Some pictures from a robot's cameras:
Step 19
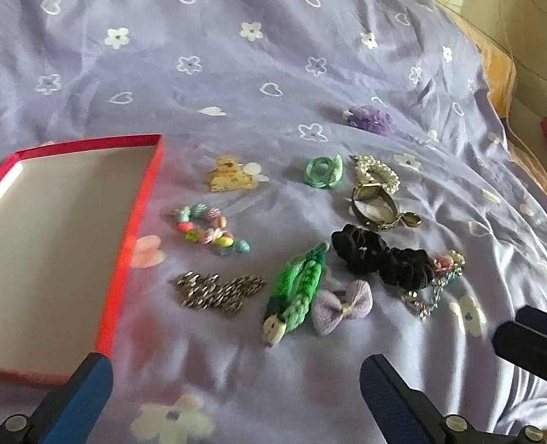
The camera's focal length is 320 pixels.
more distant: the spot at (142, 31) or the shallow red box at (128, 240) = the spot at (142, 31)
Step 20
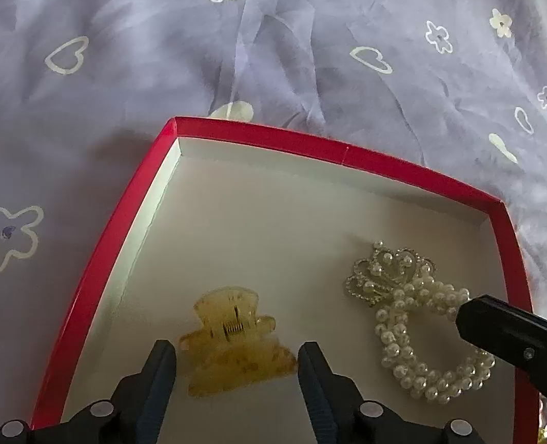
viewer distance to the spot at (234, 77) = 8.1 in
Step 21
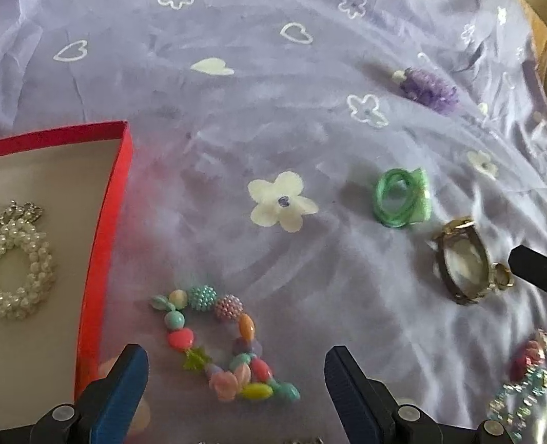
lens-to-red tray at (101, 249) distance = 5.4 in
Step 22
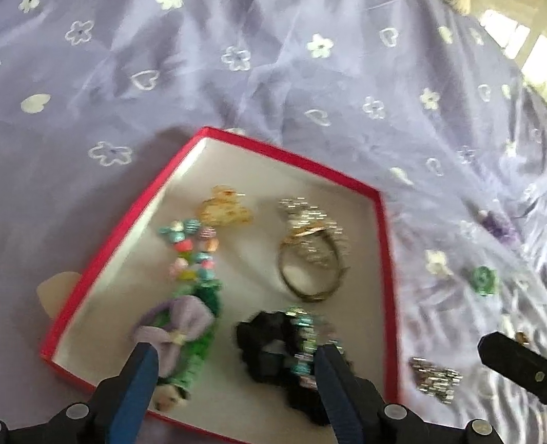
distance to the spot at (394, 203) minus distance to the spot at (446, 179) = -5.2 in
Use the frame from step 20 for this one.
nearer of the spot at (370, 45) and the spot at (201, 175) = the spot at (201, 175)
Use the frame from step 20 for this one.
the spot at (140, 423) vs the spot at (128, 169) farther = the spot at (128, 169)
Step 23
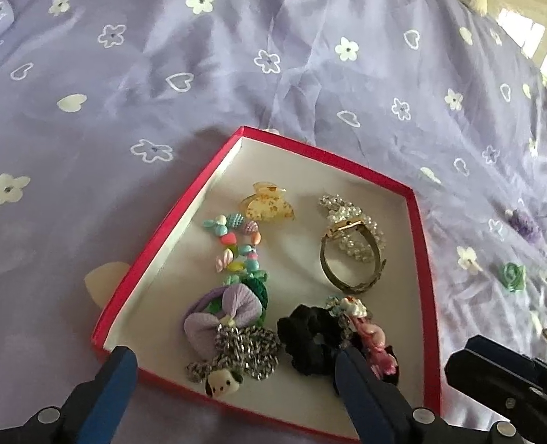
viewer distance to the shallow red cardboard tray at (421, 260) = 10.6 in
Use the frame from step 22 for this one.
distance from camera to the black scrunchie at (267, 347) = 7.0 in
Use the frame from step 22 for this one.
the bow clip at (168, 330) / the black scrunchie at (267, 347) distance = 2.3 in
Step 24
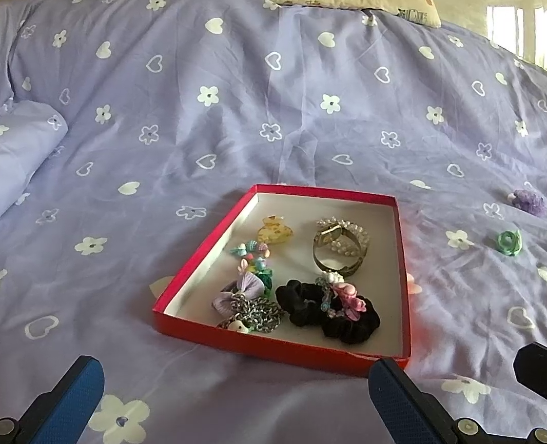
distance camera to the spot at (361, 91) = 24.2 in
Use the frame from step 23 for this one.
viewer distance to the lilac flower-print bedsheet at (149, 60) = 15.1 in
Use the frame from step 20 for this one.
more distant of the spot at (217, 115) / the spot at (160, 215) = the spot at (217, 115)
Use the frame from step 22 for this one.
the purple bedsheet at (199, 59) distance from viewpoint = 15.6 in
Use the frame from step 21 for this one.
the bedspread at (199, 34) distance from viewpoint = 11.2 in
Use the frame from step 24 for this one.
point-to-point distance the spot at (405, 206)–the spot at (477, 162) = 12.6 in
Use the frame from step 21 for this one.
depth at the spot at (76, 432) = 2.1 in
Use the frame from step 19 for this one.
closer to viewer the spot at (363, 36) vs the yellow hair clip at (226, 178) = the yellow hair clip at (226, 178)
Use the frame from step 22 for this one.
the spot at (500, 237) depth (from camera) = 18.2 in
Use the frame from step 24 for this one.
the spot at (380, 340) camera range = 9.5 in
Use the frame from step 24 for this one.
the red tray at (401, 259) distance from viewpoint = 12.1 in
